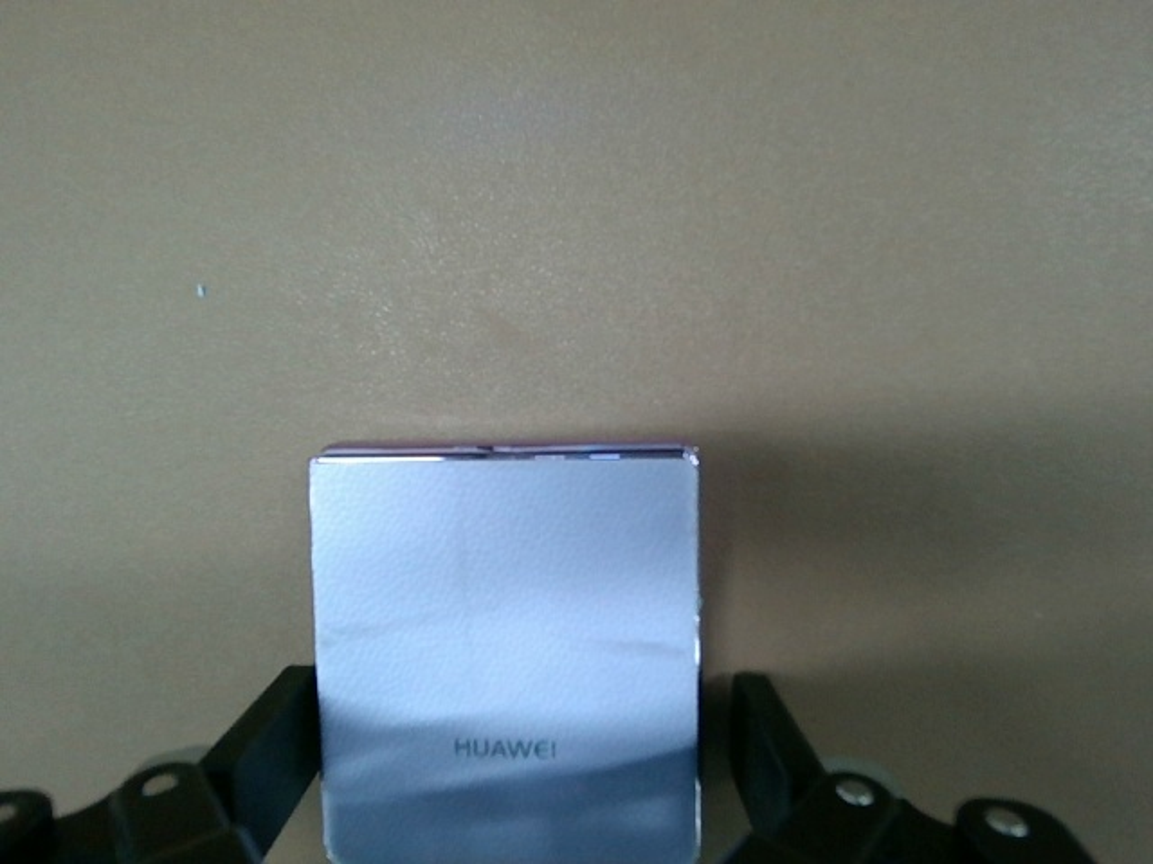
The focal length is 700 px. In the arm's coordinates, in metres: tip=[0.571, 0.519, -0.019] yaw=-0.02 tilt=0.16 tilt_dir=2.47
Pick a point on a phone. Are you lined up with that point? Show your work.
Phone: at (503, 629)
Where the gripper would land: (535, 688)
Error right in the picture ≈ 0.002 m
Error up in the picture ≈ 0.024 m
Picture right, in the arm's axes = (cos(yaw), sin(yaw)) = (cos(-0.02), sin(-0.02)) = (1.000, -0.020)
Picture up, in the arm's axes = (-sin(yaw), cos(yaw)) = (0.020, 1.000)
Move = error right × picture right + error up × picture up = 0.002 × (1.000, -0.020) + 0.024 × (0.020, 1.000) = (0.002, 0.024) m
New position = tip + move = (0.571, 0.519) + (0.002, 0.024) = (0.573, 0.543) m
Length of the move = √(0.002² + 0.024²) = 0.024 m
Lined up (within 0.02 m)? 0.024 ≥ 0.02, so no
